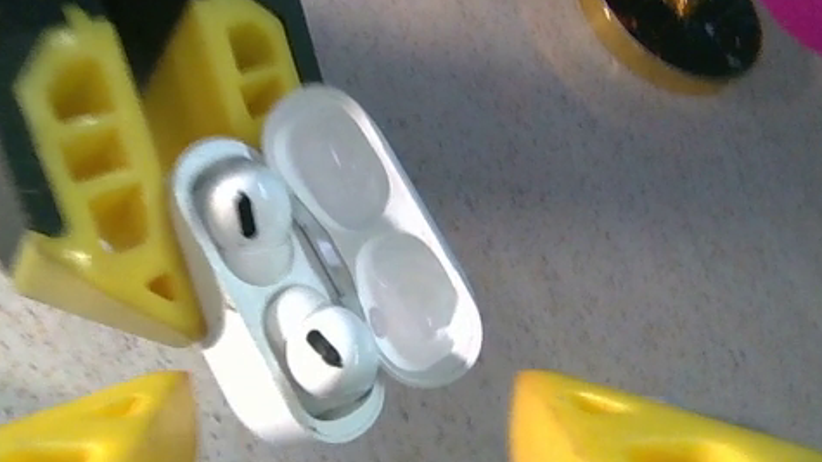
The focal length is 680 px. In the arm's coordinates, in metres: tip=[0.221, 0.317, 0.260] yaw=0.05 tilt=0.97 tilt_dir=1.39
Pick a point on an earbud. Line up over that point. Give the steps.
Earbud: at (243, 199)
Spot straight below the gripper: (305, 424)
Offset right in the image ≈ -0.015 m
Offset up in the image ≈ 0.035 m
Image right, in the arm's axes = (cos(yaw), sin(yaw)) = (cos(0.05), sin(0.05)) = (0.999, 0.050)
Image up, in the arm's axes = (-sin(yaw), cos(yaw)) = (-0.050, 0.999)
Move = offset right * image right + offset up * image up = -0.015 * (0.999, 0.050) + 0.035 * (-0.050, 0.999) = (-0.017, 0.034) m
New position = tip + move = (0.221, 0.317) + (-0.017, 0.034) = (0.204, 0.351) m
Distance to move = sqrt((-0.017)^2 + 0.034^2) = 0.038 m
Lined up already (within 0.02 m)? 0.038 >= 0.02, so no
